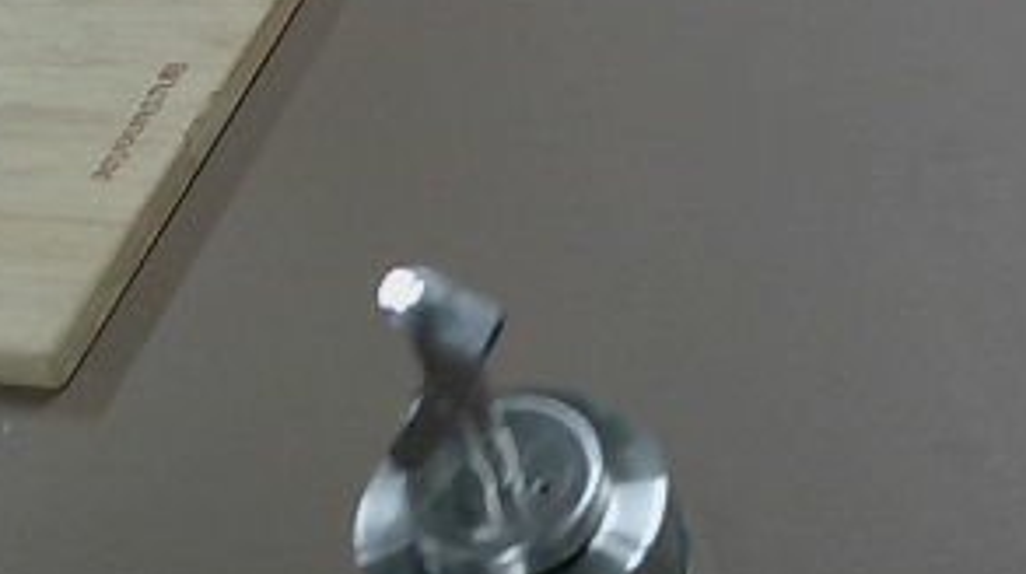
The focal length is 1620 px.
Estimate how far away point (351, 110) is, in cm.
62.1
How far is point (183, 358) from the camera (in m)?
0.541
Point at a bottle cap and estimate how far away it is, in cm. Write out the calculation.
Position in the image: (523, 551)
Endpoints: (374, 476), (673, 507)
Span in pixels = sqrt((673 - 374)**2 + (507 - 476)**2) = 301 px
Actual span ~ 4.8 cm
Distance = focal length * actual span / span in pixels = 1620 * 4.8 / 301 = 25.8 cm
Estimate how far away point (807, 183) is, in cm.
53.8
